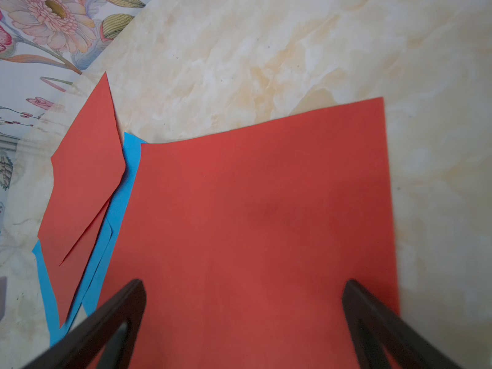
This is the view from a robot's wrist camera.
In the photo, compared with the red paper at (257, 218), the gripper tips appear lower.
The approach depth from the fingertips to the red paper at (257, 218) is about 39 mm.
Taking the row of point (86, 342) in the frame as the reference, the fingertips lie above it.
